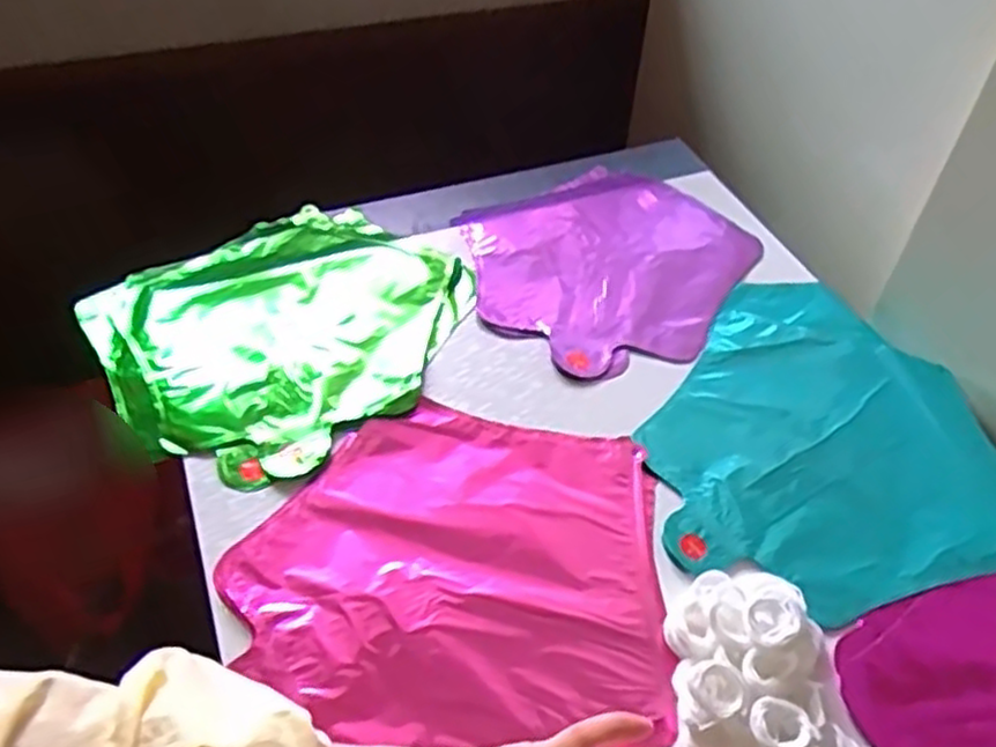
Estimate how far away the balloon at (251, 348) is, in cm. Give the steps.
Edges: (117, 415), (473, 271)
Real size ≈ 27.4 cm
Size in pixels = √((473 - 117)² + (415 - 271)²) = 384 px
Focal length ≈ 820 px
Depth = focal length × real size / size in pixels = 820 × 27.4 / 384 = 58.5 cm
